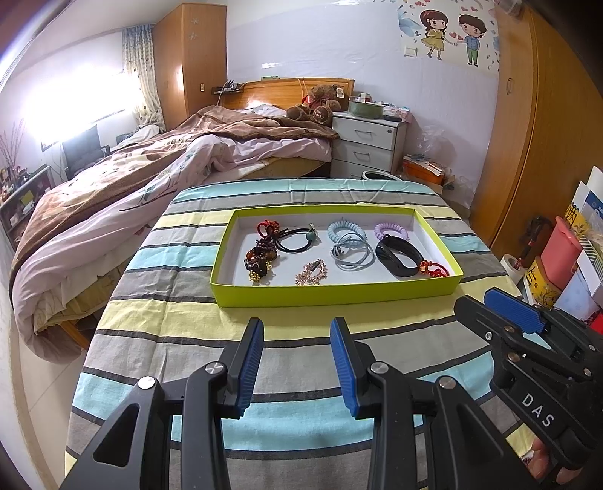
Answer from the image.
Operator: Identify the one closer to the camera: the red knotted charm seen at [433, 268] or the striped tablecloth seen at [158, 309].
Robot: the striped tablecloth
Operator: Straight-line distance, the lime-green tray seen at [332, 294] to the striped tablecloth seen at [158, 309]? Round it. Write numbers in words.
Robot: nineteen centimetres
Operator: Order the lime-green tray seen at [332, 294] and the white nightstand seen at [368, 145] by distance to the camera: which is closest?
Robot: the lime-green tray
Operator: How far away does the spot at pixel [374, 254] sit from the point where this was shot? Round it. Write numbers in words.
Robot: twenty-nine centimetres
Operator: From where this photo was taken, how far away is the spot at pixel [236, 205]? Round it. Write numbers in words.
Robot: forty centimetres
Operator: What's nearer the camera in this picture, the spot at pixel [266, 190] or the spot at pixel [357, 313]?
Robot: the spot at pixel [357, 313]
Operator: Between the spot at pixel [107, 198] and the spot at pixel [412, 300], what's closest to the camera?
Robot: the spot at pixel [412, 300]
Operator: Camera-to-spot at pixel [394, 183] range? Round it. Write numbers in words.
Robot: forty-seven centimetres
